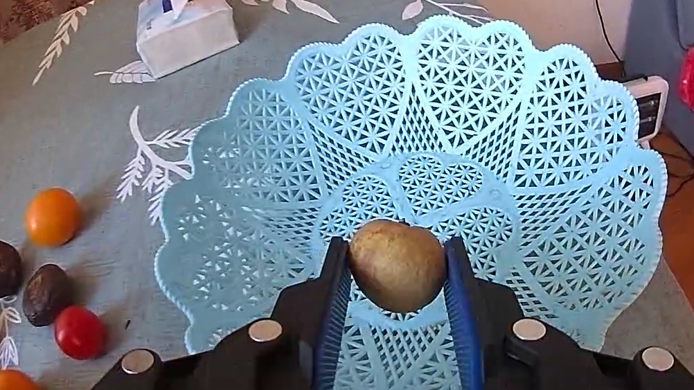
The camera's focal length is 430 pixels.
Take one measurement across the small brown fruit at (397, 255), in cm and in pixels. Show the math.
True size ≈ 2.4 cm
Edges: (386, 309), (404, 224)
Size in the image = √((404 - 386)² + (309 - 224)²) = 87 px
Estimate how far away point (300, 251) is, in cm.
20.9
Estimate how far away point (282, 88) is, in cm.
24.2
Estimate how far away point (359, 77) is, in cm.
25.4
